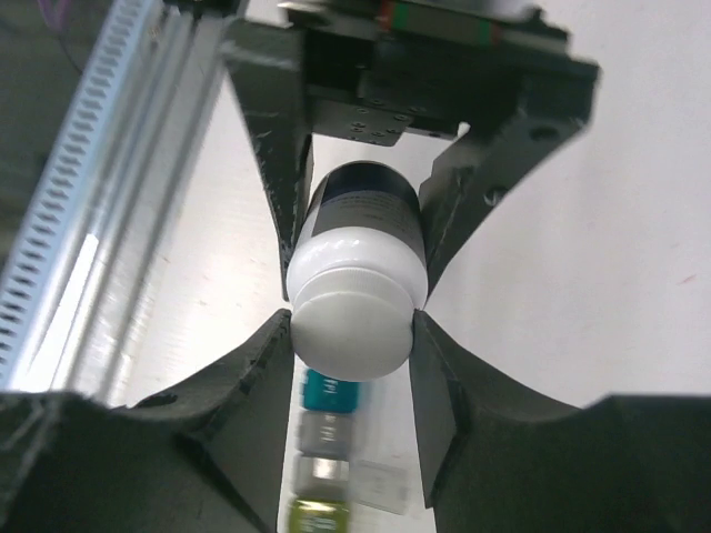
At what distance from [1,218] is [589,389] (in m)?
0.50

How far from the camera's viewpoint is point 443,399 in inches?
3.60

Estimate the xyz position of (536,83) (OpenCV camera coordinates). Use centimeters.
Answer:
(4.8, -4.9, 11.4)

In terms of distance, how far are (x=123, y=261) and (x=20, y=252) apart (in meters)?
0.09

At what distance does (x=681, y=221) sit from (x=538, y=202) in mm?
115

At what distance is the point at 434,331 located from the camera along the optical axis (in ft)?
0.40

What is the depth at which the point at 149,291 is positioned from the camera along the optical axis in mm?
346

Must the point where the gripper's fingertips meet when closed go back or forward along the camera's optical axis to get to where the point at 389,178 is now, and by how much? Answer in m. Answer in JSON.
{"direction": "forward", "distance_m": 0.028}

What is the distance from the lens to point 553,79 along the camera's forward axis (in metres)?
0.11

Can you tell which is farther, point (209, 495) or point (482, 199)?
point (482, 199)

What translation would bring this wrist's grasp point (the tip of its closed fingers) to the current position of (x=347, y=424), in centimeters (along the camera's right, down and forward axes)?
(-0.6, 9.0, 15.0)

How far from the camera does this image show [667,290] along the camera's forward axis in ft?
1.09

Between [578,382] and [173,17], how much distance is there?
472 millimetres

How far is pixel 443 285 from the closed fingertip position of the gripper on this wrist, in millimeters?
201

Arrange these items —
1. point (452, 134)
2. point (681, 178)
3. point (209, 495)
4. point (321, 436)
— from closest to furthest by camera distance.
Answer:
point (209, 495)
point (452, 134)
point (321, 436)
point (681, 178)

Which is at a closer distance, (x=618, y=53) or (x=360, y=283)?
(x=360, y=283)

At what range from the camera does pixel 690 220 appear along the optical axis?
34.4 cm

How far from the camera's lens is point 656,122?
0.36 metres

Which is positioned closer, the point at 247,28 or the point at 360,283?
the point at 247,28

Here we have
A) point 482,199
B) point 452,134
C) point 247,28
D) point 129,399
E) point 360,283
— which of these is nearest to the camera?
point 247,28

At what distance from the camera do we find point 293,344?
13.8cm

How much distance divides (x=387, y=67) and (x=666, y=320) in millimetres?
321

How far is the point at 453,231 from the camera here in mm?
164

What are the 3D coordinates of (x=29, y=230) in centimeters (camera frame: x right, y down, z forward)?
(-27.6, -3.3, 36.0)

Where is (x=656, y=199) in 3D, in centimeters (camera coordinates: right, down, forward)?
(24.3, -5.7, 34.8)

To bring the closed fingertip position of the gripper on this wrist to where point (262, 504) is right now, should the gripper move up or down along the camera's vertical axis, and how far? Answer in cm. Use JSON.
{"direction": "down", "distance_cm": 3.5}

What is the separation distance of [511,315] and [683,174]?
0.620 ft
